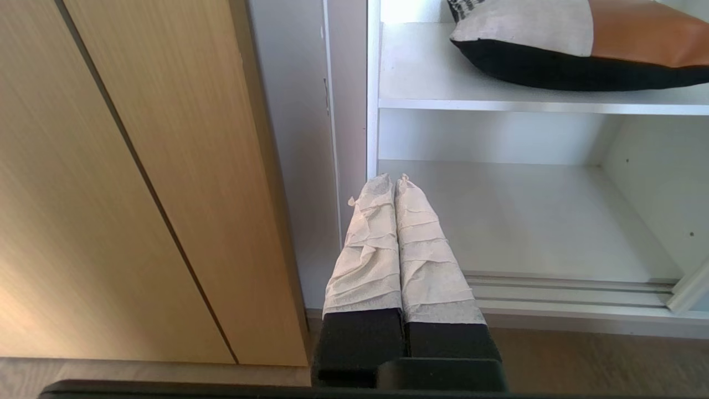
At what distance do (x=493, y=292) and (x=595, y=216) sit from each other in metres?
0.436

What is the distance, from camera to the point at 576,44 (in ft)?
1.864

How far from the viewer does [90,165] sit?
46.9 cm

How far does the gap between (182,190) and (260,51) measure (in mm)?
212

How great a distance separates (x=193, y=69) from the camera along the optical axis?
0.376 meters

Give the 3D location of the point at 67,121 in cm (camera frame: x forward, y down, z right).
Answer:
(42.7, -9.6, -34.5)

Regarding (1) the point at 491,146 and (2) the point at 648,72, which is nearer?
(2) the point at 648,72

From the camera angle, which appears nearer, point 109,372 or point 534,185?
point 109,372

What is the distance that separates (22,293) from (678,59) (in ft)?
3.852

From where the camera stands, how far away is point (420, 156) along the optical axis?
48.18 inches

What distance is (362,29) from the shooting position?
1.515 ft

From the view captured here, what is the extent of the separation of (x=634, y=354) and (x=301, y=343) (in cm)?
76.7

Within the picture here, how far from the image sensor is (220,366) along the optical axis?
819 mm

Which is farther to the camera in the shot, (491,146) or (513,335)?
(491,146)

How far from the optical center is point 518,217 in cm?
102.5

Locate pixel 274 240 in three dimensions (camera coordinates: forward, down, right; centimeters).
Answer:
(53.7, 5.5, -12.3)

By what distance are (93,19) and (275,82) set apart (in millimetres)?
206

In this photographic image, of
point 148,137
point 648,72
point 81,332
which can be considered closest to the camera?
point 148,137

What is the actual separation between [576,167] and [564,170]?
50 mm

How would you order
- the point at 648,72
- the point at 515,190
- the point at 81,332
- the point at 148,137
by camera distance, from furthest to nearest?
the point at 515,190 > the point at 81,332 > the point at 648,72 > the point at 148,137

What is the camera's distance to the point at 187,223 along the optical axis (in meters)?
0.528

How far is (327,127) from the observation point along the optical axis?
0.543m

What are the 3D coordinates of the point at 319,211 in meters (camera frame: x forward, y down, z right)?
(0.654, 0.015, -0.068)
